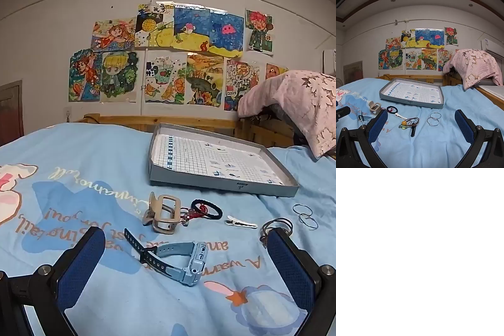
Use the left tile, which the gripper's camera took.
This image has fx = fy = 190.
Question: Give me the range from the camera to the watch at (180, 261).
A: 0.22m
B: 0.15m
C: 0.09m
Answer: A

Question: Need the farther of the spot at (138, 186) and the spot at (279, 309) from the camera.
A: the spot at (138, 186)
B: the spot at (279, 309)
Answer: A

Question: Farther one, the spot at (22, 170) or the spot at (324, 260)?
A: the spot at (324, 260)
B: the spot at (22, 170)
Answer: B

